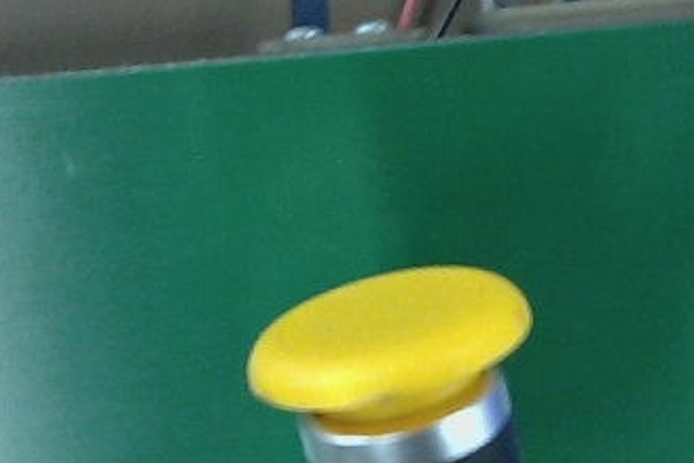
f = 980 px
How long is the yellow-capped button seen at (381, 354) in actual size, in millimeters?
42 millimeters
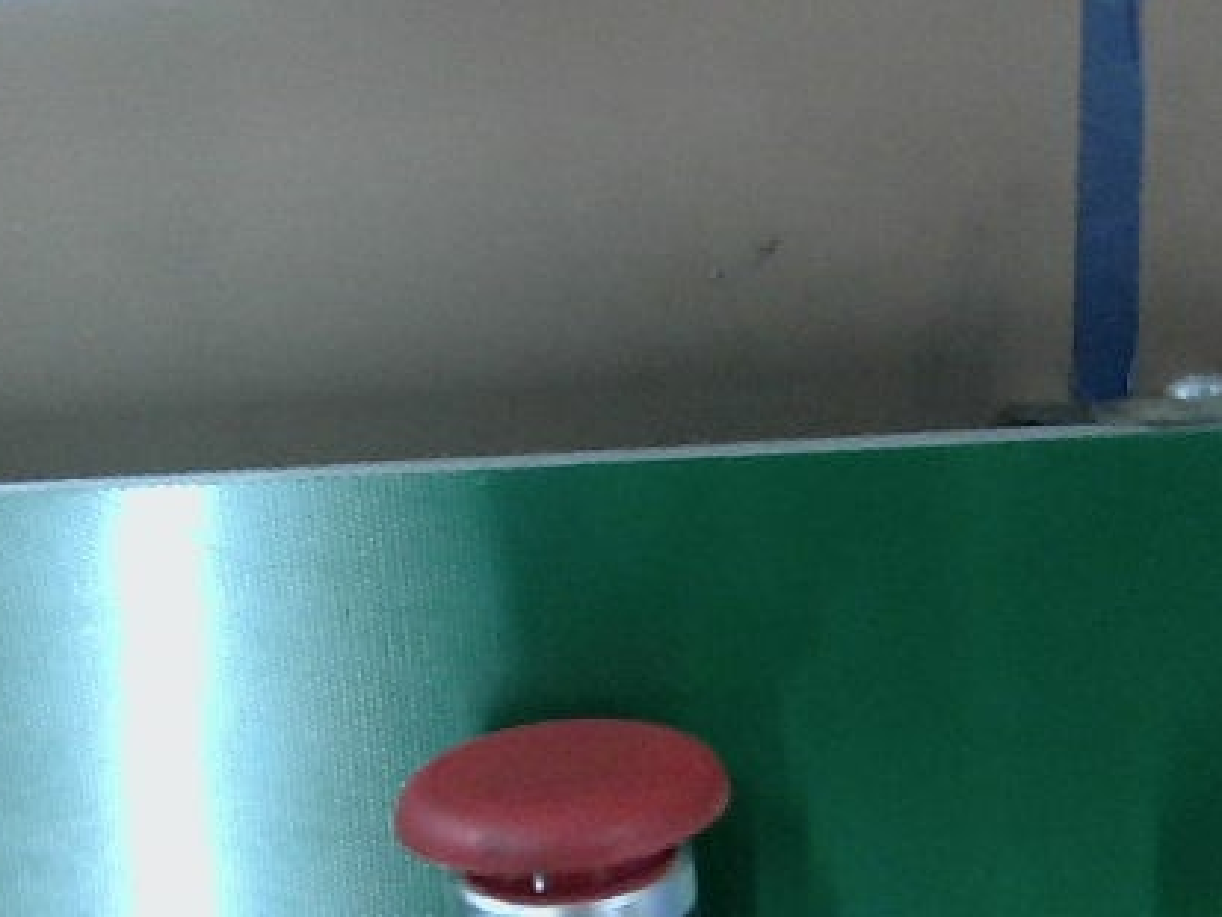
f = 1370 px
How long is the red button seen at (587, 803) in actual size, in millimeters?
39 millimeters
